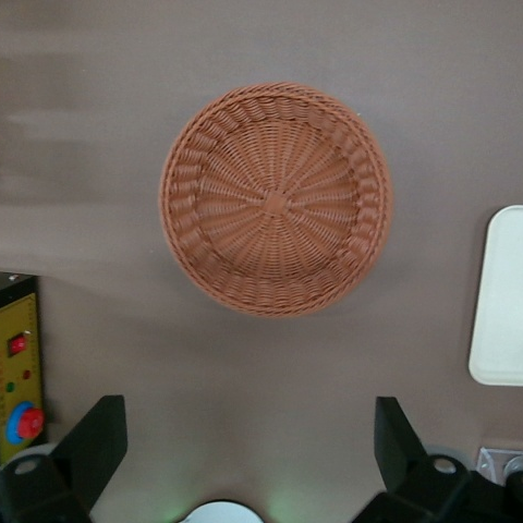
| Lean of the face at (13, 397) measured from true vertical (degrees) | 0° |
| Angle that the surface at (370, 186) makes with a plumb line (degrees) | 32° |
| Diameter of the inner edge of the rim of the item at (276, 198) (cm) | 27 cm |
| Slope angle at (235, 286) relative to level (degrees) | 51° |
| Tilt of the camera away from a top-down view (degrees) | 14° |
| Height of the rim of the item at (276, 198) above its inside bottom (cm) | 5 cm |
